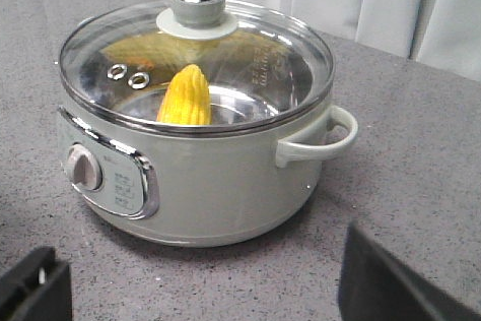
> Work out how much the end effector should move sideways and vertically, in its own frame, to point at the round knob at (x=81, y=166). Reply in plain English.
Go 0.092 m left and 0.084 m down.
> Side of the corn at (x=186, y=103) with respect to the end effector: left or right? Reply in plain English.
Should be left.
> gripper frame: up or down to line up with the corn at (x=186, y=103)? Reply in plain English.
Go down.
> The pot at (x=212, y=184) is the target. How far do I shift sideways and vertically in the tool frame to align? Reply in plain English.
You'd move 0.010 m right and 0.088 m down.
